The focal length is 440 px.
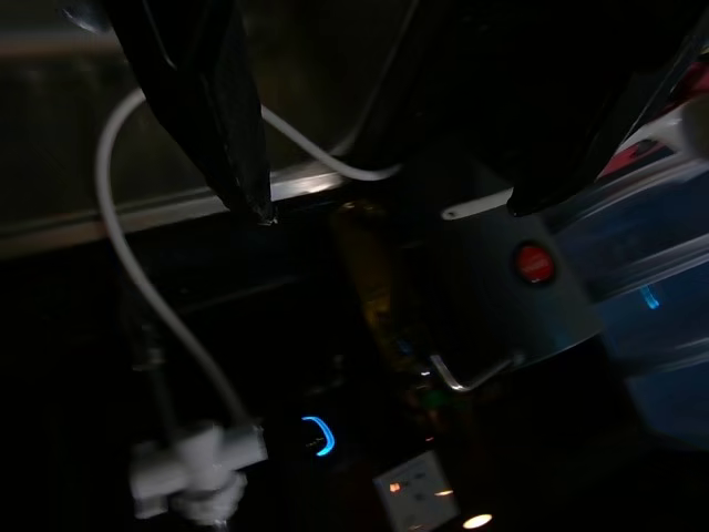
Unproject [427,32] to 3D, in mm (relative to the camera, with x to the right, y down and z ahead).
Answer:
(55, -180, 325)

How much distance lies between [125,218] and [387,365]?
317mm

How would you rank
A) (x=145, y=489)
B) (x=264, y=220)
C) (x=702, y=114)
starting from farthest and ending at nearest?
(x=702, y=114) > (x=145, y=489) > (x=264, y=220)

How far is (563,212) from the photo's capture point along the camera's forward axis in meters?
0.56

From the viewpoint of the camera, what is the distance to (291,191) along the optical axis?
19.17 inches

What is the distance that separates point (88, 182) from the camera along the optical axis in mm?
410

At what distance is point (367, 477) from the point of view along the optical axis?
1.676ft

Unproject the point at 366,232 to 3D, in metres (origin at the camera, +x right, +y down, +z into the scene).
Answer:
(0.015, -0.051, 0.548)

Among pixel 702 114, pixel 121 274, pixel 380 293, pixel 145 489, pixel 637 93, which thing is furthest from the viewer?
pixel 380 293

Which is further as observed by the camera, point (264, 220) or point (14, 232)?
point (14, 232)

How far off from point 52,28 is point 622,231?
0.66m

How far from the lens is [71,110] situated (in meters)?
0.42

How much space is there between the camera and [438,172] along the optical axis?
44.5 cm

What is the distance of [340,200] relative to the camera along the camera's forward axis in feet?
1.75

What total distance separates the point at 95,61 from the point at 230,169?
0.46 meters

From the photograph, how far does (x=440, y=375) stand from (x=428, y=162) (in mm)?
224

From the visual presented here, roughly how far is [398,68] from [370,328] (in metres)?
0.28

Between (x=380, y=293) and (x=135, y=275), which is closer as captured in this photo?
(x=135, y=275)

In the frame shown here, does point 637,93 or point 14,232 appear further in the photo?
point 14,232

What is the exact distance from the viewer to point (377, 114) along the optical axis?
0.42 metres

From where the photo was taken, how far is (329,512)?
0.49 metres

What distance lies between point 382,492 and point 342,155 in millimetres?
391

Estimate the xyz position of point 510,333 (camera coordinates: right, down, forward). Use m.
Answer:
(0.145, 0.056, 0.406)
